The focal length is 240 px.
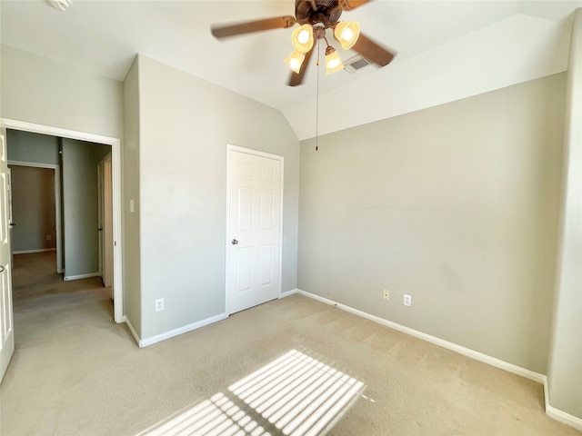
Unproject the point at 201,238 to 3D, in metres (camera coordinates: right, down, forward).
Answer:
(-1.00, 0.23, 2.68)

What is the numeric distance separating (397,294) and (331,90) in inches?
97.4

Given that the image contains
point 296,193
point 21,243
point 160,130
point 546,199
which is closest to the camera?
point 546,199

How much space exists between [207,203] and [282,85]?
159 centimetres

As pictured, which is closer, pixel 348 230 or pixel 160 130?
pixel 160 130

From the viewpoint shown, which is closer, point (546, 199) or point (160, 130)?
point (546, 199)

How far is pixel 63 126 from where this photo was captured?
2.32 meters

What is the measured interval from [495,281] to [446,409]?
1.16 m

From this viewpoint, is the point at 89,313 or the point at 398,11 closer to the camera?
the point at 398,11

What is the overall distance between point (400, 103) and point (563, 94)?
46.9 inches

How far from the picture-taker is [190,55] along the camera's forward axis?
221cm

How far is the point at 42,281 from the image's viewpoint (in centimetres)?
405

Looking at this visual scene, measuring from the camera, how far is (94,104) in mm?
2488

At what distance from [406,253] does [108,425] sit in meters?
2.81

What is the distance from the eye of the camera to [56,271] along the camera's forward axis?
4.66 m

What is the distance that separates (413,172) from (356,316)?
1.86 metres

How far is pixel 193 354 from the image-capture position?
2201mm

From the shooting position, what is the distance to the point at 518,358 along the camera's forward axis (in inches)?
79.5

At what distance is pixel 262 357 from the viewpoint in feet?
7.12

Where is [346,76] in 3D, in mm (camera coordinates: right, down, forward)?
(580, -1467, 2490)

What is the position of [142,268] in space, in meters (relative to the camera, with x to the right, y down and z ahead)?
(-1.41, 0.48, 2.28)

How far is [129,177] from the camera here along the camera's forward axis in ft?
8.20

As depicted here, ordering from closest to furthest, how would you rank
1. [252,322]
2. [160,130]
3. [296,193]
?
[160,130] → [252,322] → [296,193]
